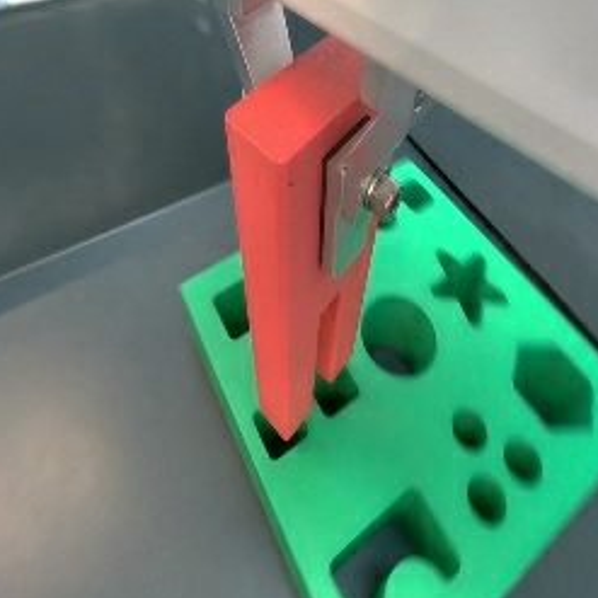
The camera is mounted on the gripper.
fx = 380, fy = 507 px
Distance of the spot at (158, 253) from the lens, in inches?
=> 14.1 inches
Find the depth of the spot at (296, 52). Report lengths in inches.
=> 15.2 inches
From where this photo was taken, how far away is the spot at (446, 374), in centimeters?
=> 24.9 centimeters
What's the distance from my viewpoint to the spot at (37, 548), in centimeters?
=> 23.4 centimeters
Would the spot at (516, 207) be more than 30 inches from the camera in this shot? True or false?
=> false
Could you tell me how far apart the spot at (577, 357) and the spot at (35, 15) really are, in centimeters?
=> 44.2 centimeters
